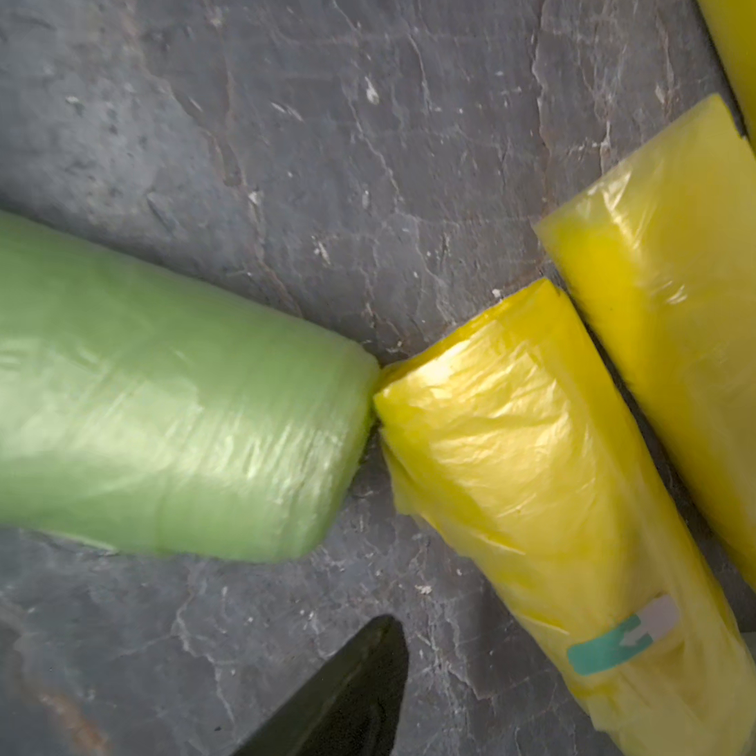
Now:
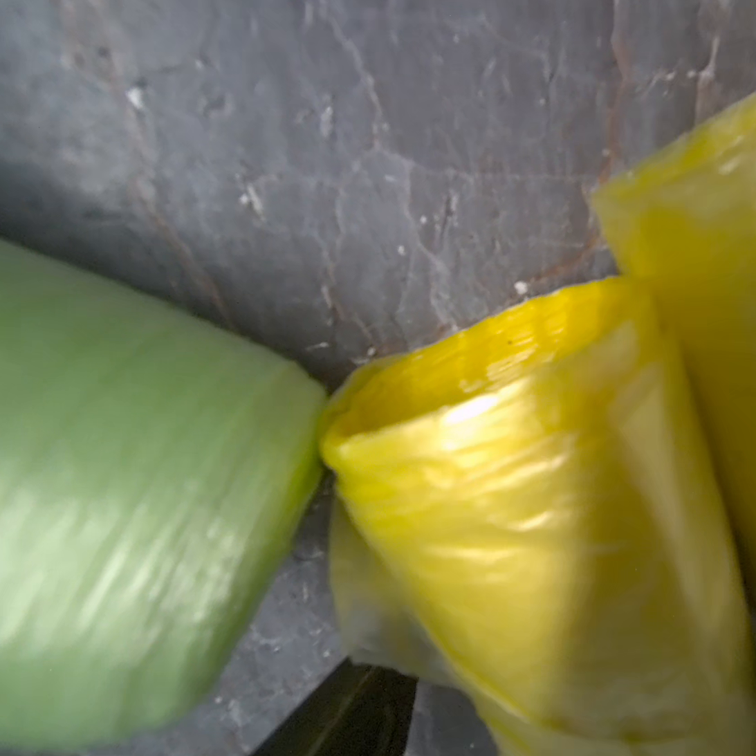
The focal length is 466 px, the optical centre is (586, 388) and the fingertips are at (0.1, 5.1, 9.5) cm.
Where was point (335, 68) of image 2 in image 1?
[369, 167]
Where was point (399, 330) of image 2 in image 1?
[417, 327]
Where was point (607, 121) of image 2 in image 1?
[543, 180]
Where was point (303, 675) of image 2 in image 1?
[362, 590]
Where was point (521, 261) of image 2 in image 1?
[494, 275]
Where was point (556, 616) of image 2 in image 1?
[526, 471]
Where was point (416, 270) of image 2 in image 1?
[426, 286]
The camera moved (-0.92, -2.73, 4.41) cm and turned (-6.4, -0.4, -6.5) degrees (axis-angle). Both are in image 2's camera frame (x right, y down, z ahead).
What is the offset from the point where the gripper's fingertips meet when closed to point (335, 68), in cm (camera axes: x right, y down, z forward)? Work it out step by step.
Match in image 1: (369, 167)
Lens distortion: small
With the camera's turn undone = (369, 167) rotated by (6.4, 0.4, 6.5) degrees = (390, 75)
Parallax in x = 390 - 335 = 55 px
Pixels from centre = 390 - 586 = -196 px
Depth = (focal length * move right - pixels from centre * move ahead) / parallax = (466 * (-0.92) - (-196) * 4.41) / 55 = (-428.72 - (-864.36)) / 55 = 435.64 / 55 = 7.9 cm
Right of the camera: about -4.3 cm
Down from the camera: about -5.1 cm
Offset = (right, down, depth) - fingertips = (-4.3, -5.1, 7.9) - (0.1, 5.1, 9.5) = (-4.4, -10.2, -1.6) cm
Between the fingers? no
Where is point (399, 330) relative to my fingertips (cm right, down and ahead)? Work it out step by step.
Match in image 1: (417, 327)
Lens distortion: small
With the camera's turn undone = (417, 327) rotated by (6.4, 0.4, 6.5) degrees = (428, 254)
Parallax in y = 254 - 330 = -76 px
Pixels from centre = 254 - 388 = -134 px
Depth = (focal length * move down - pixels from centre * move ahead) / parallax = (466 * (-2.73) - (-134) * 4.41) / (-76) = (-1272.18 - (-590.94)) / (-76) = -681.24 / (-76) = 9.0 cm
Right of the camera = (x - centre x) * depth / focal length = (399 - 586) * 9.0 / 466 = -3.6 cm
Down from the camera = (y - centre y) * depth / focal length = (330 - 388) * 9.0 / 466 = -1.1 cm
Offset = (right, down, depth) - fingertips = (-3.6, -1.1, 9.0) - (0.1, 5.1, 9.5) = (-3.7, -6.2, -0.5) cm
Between the fingers? no
